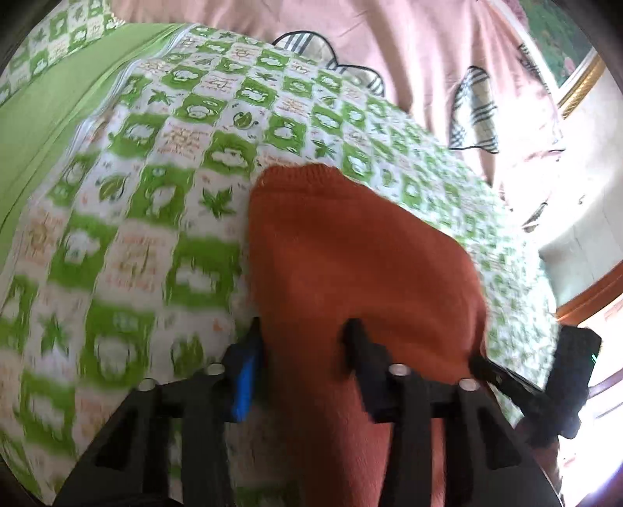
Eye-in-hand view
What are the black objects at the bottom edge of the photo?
Robot gripper jaws
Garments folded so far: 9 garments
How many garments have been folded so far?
9 garments
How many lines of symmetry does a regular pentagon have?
A regular pentagon has five lines of symmetry.
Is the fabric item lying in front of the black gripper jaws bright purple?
No, that fabric item is a rusty orange-brown.
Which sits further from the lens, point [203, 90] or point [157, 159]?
Point [203, 90].
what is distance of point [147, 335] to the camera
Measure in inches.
3.9 inches.
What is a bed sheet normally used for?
It is normally used to cover a mattress for sleeping.
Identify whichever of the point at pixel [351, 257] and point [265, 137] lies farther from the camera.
Point [265, 137].
